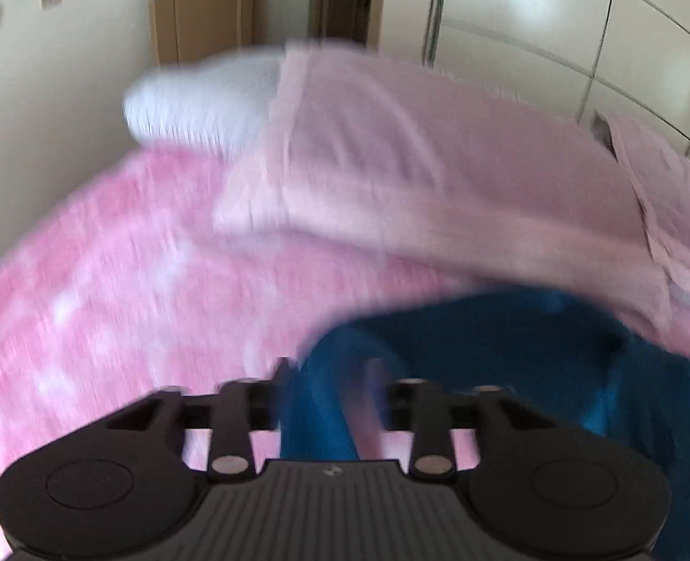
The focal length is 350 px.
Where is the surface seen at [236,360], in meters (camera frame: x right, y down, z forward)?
(-0.113, 0.084, 0.349)

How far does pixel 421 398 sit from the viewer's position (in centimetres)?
9.2

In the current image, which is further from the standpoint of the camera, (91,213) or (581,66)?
(581,66)

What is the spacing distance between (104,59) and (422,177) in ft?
3.89

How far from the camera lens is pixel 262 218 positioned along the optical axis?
416 millimetres

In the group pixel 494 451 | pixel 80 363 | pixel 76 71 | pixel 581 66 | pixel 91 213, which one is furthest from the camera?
pixel 581 66

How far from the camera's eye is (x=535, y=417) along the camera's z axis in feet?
0.26

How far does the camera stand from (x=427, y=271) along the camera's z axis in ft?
1.52

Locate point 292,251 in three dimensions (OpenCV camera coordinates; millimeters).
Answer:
(-69, -38, 462)

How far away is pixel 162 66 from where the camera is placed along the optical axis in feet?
3.40

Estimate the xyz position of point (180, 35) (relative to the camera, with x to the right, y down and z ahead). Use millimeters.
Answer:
(-648, -991, 1042)

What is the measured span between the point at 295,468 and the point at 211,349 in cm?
32.3

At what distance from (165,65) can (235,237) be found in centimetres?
111.8

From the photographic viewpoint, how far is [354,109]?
42.6 centimetres

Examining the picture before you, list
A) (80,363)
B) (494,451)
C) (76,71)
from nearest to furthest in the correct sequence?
(494,451) → (80,363) → (76,71)

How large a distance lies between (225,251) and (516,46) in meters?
1.75

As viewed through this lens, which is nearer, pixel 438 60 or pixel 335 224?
pixel 335 224

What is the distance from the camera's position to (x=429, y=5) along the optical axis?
49.42 inches

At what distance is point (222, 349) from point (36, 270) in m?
0.33

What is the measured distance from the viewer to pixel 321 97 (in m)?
0.44

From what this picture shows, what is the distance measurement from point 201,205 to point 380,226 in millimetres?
278

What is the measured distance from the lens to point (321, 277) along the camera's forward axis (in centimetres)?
44.0

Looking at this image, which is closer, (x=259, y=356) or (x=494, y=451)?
(x=494, y=451)
